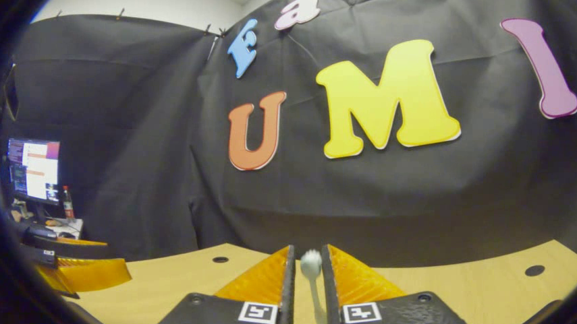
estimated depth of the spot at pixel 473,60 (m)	0.296
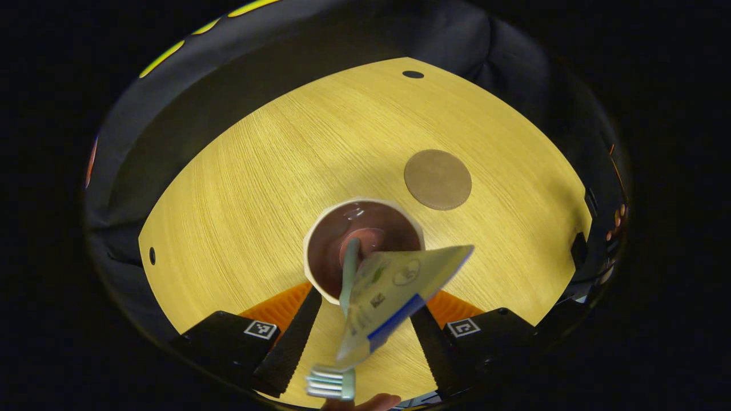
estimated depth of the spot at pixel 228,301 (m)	0.178
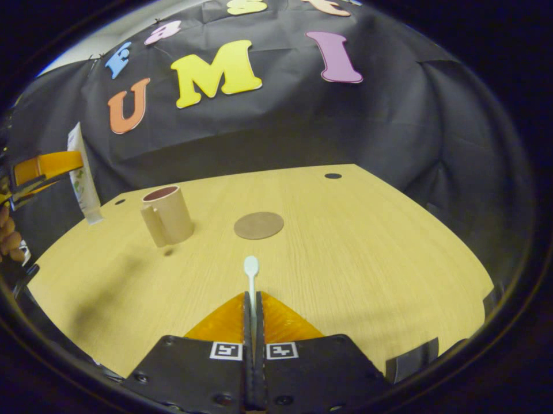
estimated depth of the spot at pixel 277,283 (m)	0.183
